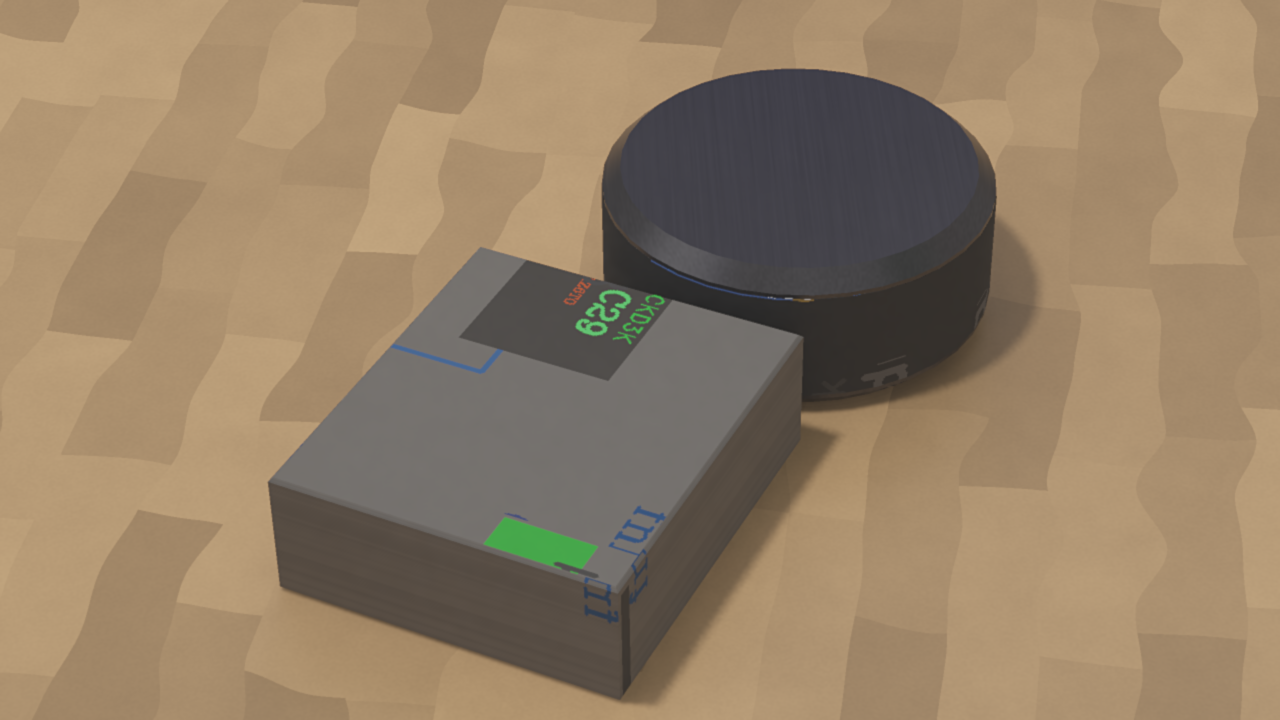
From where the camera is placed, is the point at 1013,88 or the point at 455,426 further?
the point at 1013,88

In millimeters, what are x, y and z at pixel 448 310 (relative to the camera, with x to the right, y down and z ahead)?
(-39, -10, 589)

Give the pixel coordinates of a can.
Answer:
[809, 219]

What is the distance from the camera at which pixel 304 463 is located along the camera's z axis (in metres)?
0.55

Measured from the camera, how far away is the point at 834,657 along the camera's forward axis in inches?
21.57

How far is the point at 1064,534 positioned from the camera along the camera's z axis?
22.65 inches

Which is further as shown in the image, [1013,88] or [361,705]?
[1013,88]

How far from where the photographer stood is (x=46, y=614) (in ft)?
1.84

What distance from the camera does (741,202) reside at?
607 millimetres

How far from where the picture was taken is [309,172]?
26.81 inches

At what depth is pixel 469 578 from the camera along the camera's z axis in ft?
1.76

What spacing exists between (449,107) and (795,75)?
0.324 feet

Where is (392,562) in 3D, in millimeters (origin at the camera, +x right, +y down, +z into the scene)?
(-47, 38, 545)

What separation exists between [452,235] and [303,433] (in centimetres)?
7.7

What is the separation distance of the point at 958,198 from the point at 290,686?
176 millimetres

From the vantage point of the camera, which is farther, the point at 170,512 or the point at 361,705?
the point at 170,512

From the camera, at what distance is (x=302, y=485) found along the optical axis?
546 millimetres

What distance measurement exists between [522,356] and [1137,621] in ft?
0.43
